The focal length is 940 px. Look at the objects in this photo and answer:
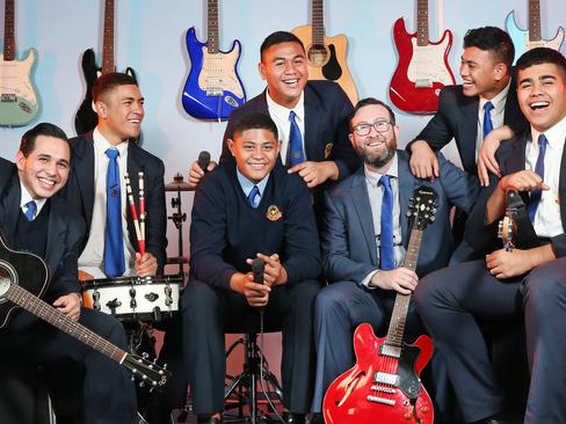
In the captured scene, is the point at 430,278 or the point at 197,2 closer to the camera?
the point at 430,278

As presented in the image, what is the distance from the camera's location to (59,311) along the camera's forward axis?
3.70 meters

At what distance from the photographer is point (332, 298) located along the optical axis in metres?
3.93

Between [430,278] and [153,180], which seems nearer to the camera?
[430,278]

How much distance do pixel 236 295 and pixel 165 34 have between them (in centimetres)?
225

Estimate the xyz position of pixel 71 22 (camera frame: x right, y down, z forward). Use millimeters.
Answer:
(-1292, -1157, 5745)

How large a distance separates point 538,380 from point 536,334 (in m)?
0.17

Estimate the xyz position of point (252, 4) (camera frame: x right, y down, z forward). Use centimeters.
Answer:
(-18, -125, 565)

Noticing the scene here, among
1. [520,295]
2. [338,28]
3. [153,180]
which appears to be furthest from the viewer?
[338,28]

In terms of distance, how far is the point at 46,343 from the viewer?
12.6 feet

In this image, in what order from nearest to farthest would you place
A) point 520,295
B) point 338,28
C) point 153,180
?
point 520,295 → point 153,180 → point 338,28

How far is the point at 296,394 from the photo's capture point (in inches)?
154

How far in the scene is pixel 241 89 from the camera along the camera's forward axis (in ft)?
18.2

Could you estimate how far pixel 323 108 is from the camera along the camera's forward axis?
4.64 m

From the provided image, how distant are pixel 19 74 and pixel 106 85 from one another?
111cm

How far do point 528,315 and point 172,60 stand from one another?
120 inches

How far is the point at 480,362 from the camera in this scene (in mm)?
3701

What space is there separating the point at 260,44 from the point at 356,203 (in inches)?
70.0

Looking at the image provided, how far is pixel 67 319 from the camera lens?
367 centimetres

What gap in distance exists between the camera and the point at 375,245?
414 cm

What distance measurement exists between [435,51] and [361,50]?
1.45 ft

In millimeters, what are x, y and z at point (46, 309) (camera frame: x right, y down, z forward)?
(-911, 378, 3635)

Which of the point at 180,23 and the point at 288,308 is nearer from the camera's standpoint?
the point at 288,308
